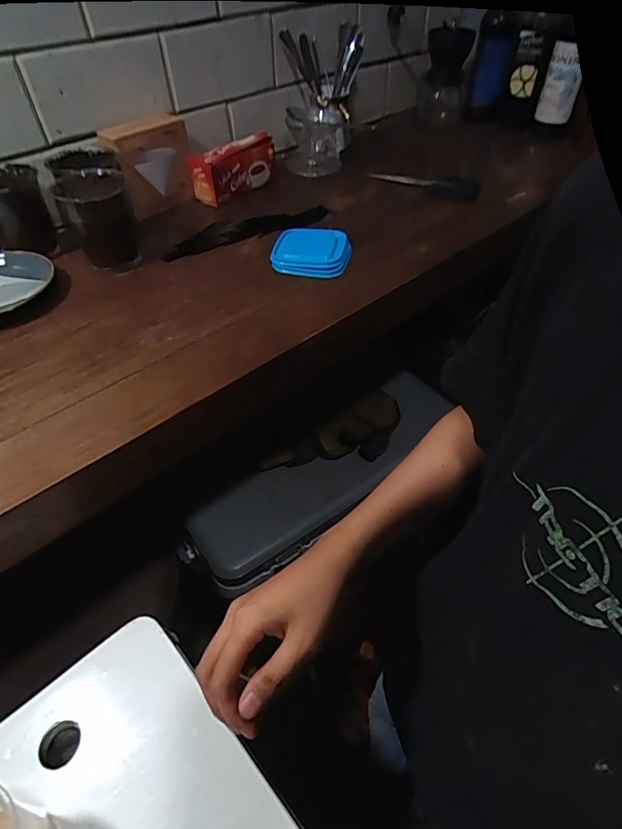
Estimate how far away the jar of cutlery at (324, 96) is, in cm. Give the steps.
Opposite edges: (304, 33), (311, 178)
True size ≈ 24.7 cm
Size in the image = √((311 − 304)² + (178 − 33)²) = 145 px
Focal length ≈ 470 px
Distance from the camera = focal length × true size / size in the image = 470 × 24.7 / 145 = 80.1 cm
